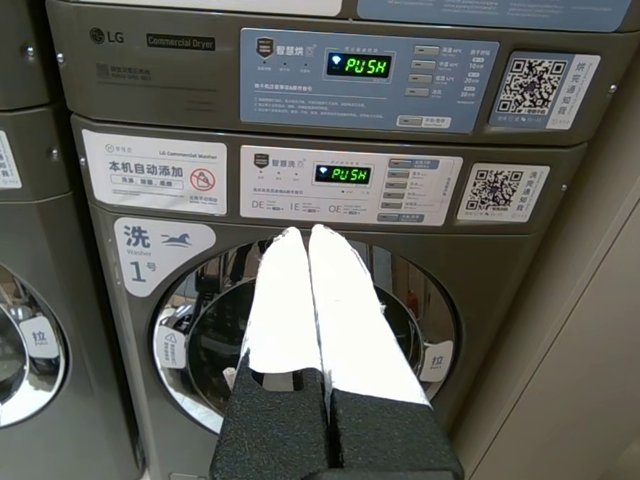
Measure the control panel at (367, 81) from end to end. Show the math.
Physical size ≈ 27.6 cm
Edges: (241, 75), (484, 88)
Size in pixels = √((484 − 241)² + (88 − 75)²) = 243 px
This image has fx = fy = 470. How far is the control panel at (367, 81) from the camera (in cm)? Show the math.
Distance from the camera = focal length × physical size ÷ size in pixels = 470 × 27.6 ÷ 243 = 53.4 cm
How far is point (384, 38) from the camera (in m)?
0.50
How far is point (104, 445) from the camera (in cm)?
106.6
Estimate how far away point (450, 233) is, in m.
0.66
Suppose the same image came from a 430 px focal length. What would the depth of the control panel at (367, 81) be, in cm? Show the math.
Distance from the camera = focal length × physical size ÷ size in pixels = 430 × 27.6 ÷ 243 = 48.8 cm
